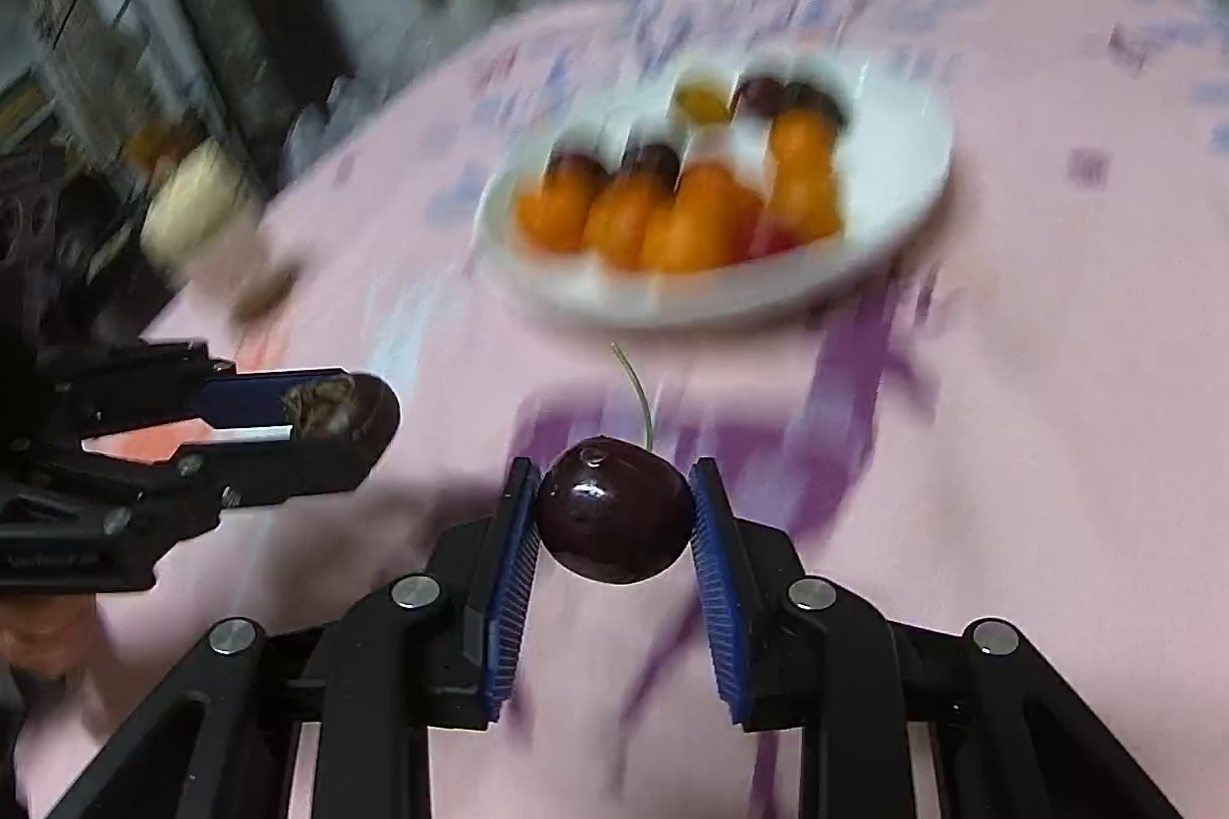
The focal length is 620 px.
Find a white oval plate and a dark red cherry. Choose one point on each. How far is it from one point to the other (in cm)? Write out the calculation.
White oval plate: pixel (893, 155), depth ≈ 29.2 cm
Dark red cherry: pixel (614, 514), depth ≈ 10.6 cm
Offset across the image ≈ 18.9 cm
Depth offset = 29.2 - 10.6 = 18.6 cm
Total distance = sqrt(offset across the image^2 + depth offset^2) = sqrt(18.9^2 + 18.6^2) = 26.5 cm
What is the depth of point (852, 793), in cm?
4.5
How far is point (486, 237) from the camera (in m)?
0.313
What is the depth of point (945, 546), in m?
0.157
